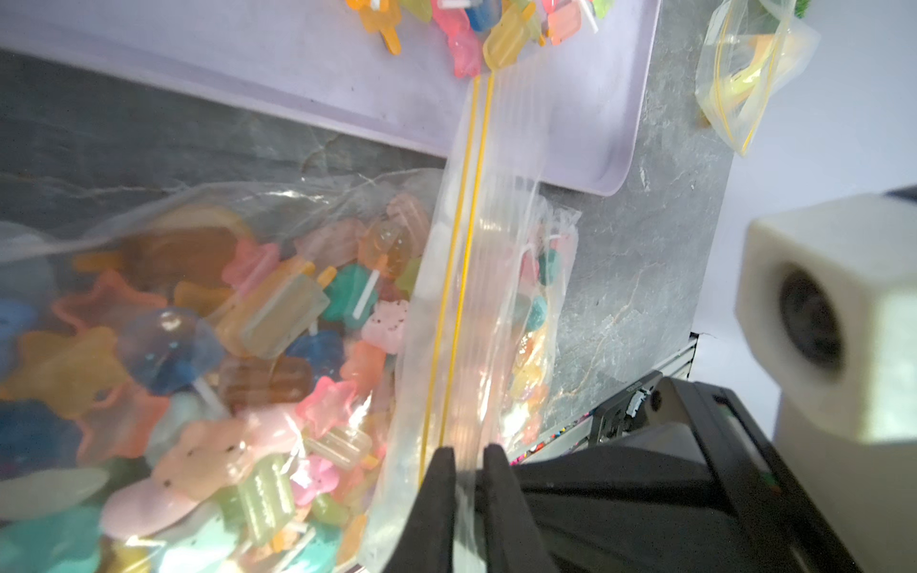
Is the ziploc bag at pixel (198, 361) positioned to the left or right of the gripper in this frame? It's left for the ziploc bag at pixel (198, 361).
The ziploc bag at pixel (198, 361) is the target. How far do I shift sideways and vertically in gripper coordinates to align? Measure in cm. The in-plane displacement from the gripper axis to the ziploc bag at pixel (198, 361) amounts to 7.3 cm left and 3.0 cm up.
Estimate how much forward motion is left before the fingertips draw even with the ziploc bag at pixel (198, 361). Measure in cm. 0.8 cm in the pointing direction.
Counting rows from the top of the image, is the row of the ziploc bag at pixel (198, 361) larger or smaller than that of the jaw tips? The row number is smaller for the ziploc bag at pixel (198, 361).
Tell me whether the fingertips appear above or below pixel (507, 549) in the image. The fingertips appear above pixel (507, 549) in the image.
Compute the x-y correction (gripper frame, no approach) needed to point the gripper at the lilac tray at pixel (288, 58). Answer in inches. Aligning the claw with the lilac tray at pixel (288, 58) in gripper coordinates takes 2.2 in left and 4.0 in up.
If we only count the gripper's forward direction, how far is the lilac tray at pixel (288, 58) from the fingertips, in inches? The lilac tray at pixel (288, 58) is 2.4 in ahead.
